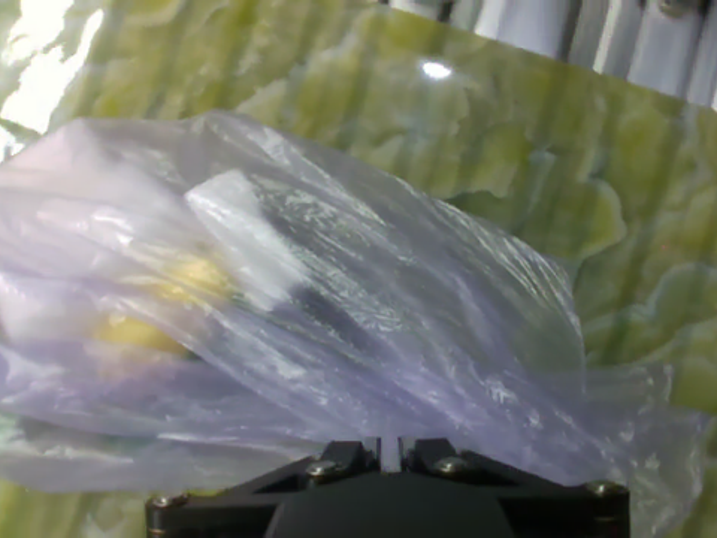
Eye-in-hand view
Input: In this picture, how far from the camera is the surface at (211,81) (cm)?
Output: 43.2 cm
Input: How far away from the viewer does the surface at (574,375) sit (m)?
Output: 0.299 m
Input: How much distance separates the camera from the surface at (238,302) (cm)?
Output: 30.8 cm
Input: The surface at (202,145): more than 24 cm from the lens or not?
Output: yes
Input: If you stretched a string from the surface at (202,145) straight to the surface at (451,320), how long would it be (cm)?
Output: 14.8 cm
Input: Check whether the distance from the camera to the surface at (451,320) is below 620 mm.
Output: yes
